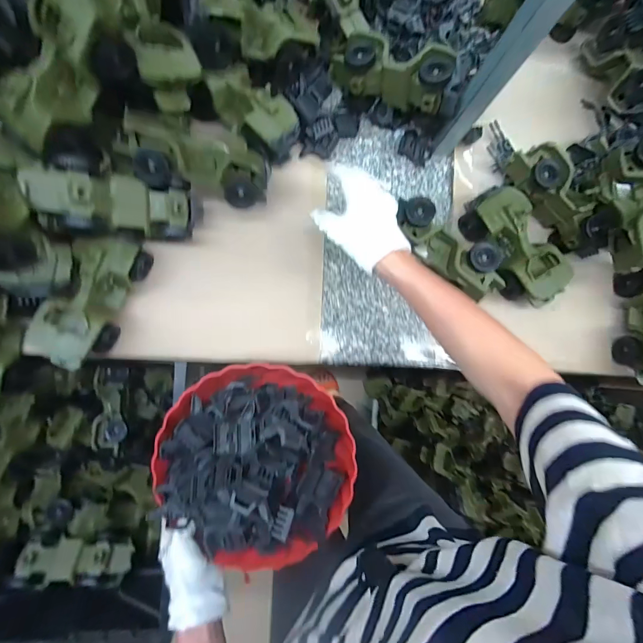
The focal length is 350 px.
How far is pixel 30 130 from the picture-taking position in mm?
385

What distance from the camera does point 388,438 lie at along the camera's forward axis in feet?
3.433

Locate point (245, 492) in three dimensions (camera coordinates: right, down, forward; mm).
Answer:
(-89, 201, 410)

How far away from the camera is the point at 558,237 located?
0.590 m

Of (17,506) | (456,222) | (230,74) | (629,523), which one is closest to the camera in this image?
(629,523)

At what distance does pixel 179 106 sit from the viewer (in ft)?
1.508

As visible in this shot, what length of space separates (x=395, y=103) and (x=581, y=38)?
38.1cm

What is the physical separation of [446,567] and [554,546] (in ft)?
0.352

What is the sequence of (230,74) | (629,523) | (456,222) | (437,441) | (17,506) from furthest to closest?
(437,441), (17,506), (456,222), (230,74), (629,523)

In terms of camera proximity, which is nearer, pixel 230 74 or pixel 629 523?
pixel 629 523

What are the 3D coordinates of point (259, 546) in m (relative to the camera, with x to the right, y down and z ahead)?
(-0.073, 0.267, 0.415)

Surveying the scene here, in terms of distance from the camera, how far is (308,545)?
42.5 centimetres

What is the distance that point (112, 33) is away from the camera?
0.370m

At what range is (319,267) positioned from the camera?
56.1 cm

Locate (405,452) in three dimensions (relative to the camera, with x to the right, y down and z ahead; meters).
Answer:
(0.227, 0.356, 0.949)

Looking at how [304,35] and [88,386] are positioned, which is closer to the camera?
[304,35]

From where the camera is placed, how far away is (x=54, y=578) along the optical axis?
600 mm

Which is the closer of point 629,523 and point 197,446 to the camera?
point 629,523

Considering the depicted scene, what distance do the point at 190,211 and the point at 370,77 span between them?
0.332 metres

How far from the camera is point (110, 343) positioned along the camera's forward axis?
0.497 m

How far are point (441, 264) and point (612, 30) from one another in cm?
49.2

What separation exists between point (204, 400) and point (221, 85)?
433 millimetres

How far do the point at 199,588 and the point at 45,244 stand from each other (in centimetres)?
44.4
